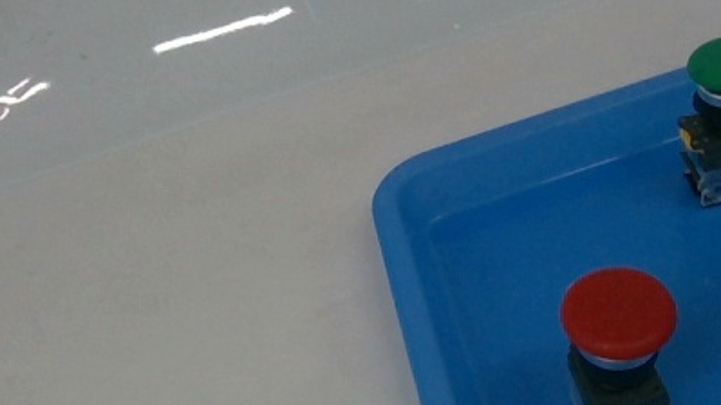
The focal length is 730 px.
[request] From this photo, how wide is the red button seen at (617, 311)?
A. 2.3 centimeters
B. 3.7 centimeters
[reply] B. 3.7 centimeters
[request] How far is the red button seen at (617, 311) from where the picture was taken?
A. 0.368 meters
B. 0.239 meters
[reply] B. 0.239 meters
